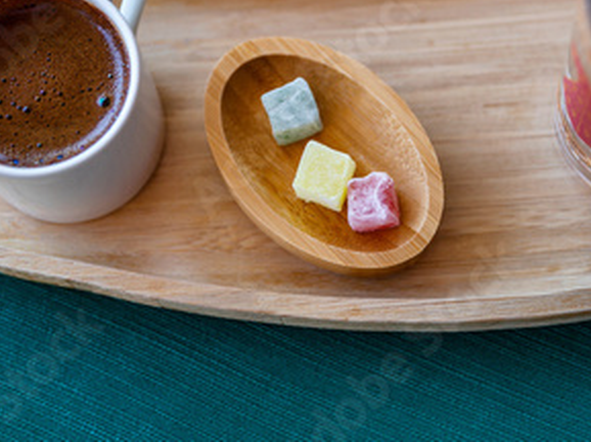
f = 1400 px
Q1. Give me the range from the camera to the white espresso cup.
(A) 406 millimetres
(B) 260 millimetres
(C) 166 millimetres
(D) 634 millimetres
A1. A

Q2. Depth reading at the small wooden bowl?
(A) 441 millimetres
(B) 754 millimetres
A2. A

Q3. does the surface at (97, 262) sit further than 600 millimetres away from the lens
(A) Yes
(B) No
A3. B

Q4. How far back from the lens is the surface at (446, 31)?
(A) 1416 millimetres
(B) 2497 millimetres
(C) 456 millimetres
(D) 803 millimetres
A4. C

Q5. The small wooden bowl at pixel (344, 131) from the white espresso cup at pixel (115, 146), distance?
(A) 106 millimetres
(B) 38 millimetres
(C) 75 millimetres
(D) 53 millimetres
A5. C

